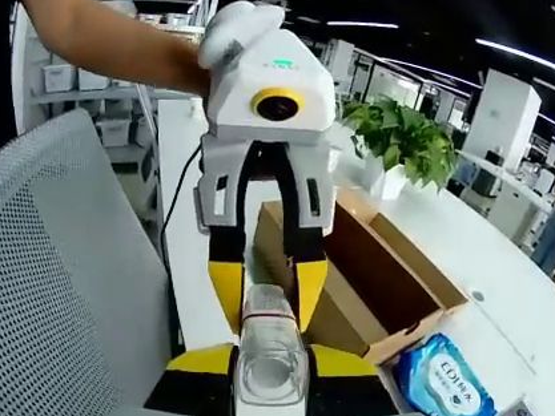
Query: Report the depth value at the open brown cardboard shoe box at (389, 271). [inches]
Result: 16.1 in
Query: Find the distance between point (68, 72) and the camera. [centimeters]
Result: 147.6 cm
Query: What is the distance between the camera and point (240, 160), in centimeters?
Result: 17.8 cm
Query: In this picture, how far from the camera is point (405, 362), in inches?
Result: 11.7 in
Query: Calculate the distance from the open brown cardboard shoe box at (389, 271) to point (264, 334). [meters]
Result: 0.349 m
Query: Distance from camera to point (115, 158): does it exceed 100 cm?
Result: yes
